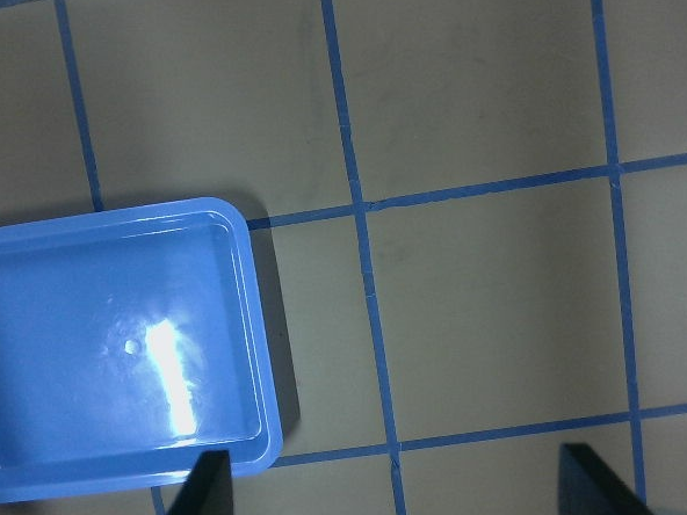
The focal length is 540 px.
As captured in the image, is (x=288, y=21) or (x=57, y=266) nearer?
(x=288, y=21)

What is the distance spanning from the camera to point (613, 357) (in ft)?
1.694

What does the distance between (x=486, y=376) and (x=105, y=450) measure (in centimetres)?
39.0

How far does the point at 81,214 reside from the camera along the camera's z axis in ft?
1.695

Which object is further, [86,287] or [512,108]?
[86,287]

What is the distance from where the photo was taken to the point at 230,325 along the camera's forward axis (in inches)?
20.58

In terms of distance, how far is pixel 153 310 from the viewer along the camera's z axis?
1.717 ft

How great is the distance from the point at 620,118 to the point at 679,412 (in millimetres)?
292

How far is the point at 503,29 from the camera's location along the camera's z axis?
484 mm

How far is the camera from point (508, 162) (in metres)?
0.498

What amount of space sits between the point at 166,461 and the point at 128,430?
51 millimetres

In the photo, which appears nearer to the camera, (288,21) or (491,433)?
(288,21)

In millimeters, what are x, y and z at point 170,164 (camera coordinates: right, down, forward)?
(-162, -87, 508)

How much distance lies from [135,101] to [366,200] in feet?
0.761

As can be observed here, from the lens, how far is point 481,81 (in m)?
0.490

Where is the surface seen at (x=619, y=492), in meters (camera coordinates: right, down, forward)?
(0.061, 0.052, 0.116)

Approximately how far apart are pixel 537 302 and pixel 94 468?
0.465m

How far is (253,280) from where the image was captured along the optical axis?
49.1cm

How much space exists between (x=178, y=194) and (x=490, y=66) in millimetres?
311

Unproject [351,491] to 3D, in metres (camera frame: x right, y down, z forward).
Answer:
(0.008, 0.238, 0.543)

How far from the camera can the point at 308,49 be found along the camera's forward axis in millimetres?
492
